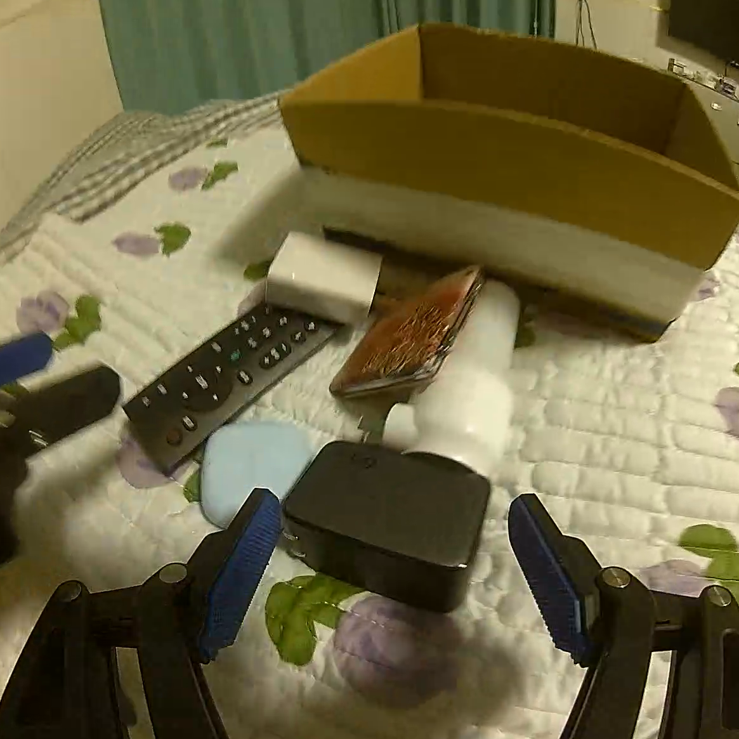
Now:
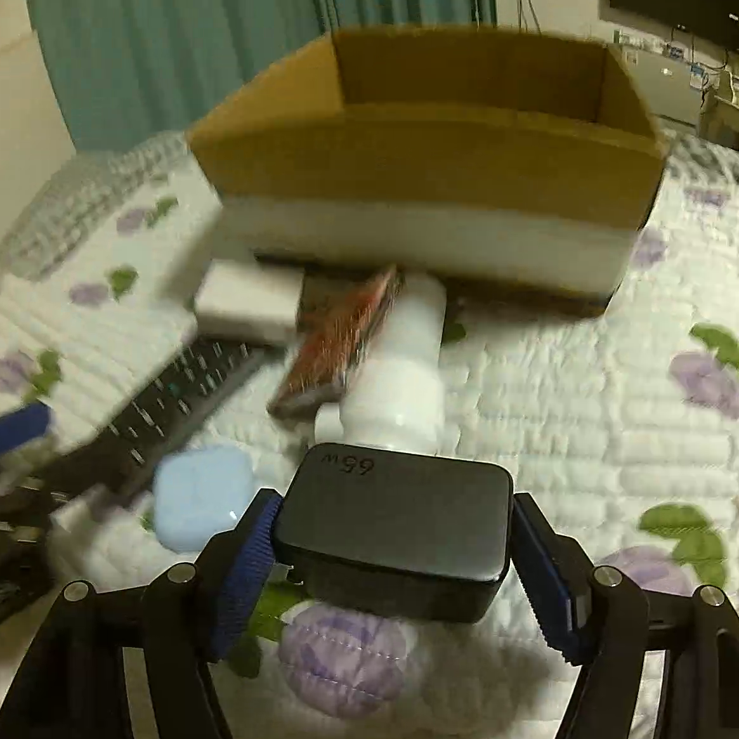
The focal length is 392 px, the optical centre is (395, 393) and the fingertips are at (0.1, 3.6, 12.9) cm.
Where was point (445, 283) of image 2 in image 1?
[518, 290]
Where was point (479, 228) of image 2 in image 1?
[555, 241]
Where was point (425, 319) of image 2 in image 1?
[501, 322]
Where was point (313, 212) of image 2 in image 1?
[394, 198]
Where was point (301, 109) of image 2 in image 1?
[384, 95]
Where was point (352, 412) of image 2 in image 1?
[426, 406]
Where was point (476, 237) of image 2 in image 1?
[551, 249]
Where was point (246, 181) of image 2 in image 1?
[331, 158]
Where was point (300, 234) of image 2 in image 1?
[380, 218]
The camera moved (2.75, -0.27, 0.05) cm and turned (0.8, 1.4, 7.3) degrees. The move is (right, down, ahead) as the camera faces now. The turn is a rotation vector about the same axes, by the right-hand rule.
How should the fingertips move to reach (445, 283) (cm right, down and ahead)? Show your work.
Match in image 1: (518, 290)
Lens distortion: too large to triangulate
Estimated depth ≈ 20.0 cm
Right of the camera ≈ 2.6 cm
Down from the camera ≈ -5.8 cm
Offset = (right, down, depth) - fingertips = (2.6, -5.8, 20.0) - (0.1, 3.6, 12.9) = (2.5, -9.4, 7.1) cm
Is that point where the fingertips would close? no
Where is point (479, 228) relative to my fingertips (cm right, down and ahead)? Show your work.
Match in image 1: (555, 241)
Lens distortion: too large to triangulate
Estimated depth ≈ 15.9 cm
Right of the camera ≈ 3.7 cm
Down from the camera ≈ -7.2 cm
Offset = (right, down, depth) - fingertips = (3.7, -7.2, 15.9) - (0.1, 3.6, 12.9) = (3.6, -10.8, 3.0) cm
Is that point where the fingertips would close? no
